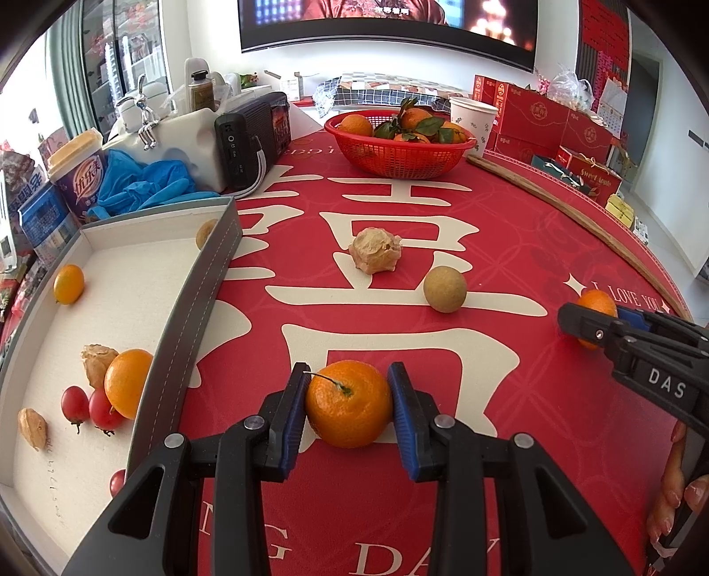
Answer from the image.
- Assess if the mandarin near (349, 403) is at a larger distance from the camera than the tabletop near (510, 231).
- Nope
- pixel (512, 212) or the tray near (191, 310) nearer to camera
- The tray near (191, 310) sits closer.
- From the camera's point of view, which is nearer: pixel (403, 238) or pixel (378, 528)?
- Pixel (378, 528) is in front.
